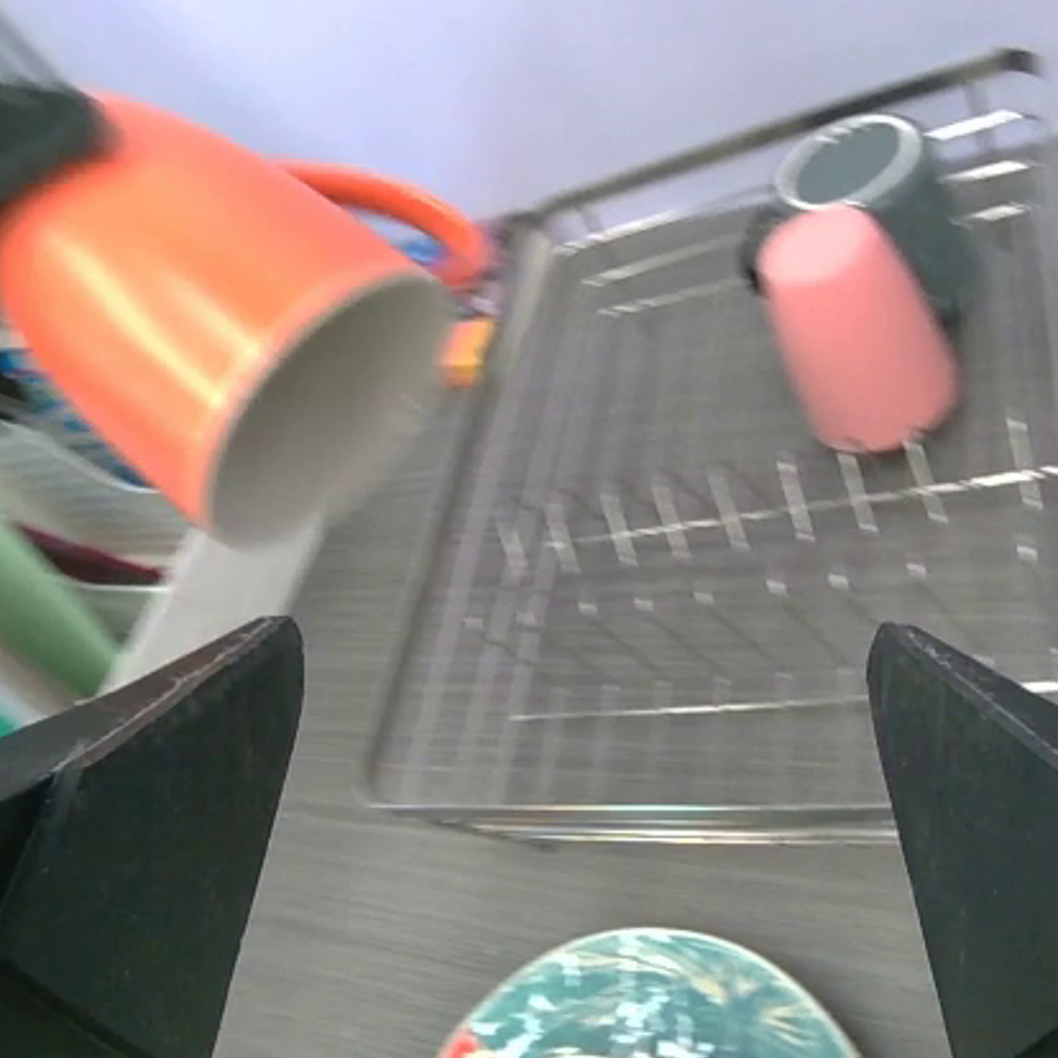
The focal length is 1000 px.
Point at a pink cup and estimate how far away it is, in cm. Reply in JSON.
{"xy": [865, 351], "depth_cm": 47.0}
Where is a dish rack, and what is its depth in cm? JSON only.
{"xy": [655, 583], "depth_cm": 55.7}
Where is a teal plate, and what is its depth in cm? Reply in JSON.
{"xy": [683, 1005], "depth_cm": 40.6}
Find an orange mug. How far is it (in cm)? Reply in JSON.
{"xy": [223, 320], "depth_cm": 20.4}
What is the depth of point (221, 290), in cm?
20.6
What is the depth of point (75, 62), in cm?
78.1
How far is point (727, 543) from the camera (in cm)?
54.9
